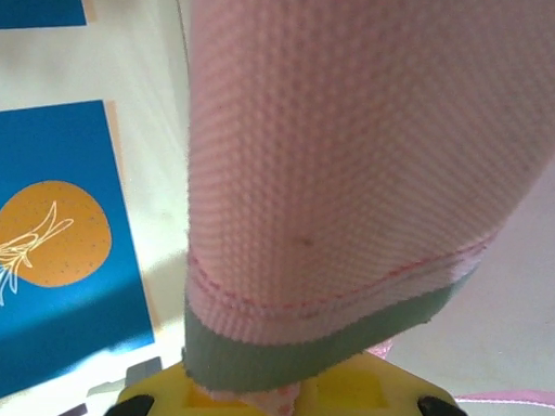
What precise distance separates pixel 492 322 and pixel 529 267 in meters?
0.048

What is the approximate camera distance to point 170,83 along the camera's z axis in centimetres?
67.7

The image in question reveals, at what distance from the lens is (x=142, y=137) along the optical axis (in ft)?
2.204

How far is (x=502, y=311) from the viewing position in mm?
246

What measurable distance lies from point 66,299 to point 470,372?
59.1cm

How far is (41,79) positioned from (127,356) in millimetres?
458

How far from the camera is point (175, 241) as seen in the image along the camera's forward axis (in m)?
0.723

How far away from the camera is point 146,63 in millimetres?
656

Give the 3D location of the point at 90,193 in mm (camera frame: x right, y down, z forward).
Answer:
(-287, -23, 650)

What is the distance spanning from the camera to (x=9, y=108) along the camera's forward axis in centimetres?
58.4

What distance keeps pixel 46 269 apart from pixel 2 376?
0.169 meters

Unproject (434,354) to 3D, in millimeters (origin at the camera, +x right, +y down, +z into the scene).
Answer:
(112, 105, 305)

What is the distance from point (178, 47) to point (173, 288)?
0.403 meters

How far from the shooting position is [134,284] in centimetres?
70.4

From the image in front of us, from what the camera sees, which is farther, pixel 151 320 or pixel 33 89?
pixel 151 320

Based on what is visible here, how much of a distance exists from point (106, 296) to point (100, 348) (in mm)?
87

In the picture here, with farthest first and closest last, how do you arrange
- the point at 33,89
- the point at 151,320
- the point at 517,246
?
1. the point at 151,320
2. the point at 33,89
3. the point at 517,246

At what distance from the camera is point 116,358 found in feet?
2.330

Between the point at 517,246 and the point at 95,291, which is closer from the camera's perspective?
the point at 517,246

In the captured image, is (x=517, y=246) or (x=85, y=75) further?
(x=85, y=75)

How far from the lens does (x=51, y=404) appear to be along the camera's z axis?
670mm

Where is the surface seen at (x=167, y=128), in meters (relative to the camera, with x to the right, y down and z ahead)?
(-0.179, -0.130, 0.687)

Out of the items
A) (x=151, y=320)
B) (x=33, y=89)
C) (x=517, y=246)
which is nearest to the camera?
(x=517, y=246)
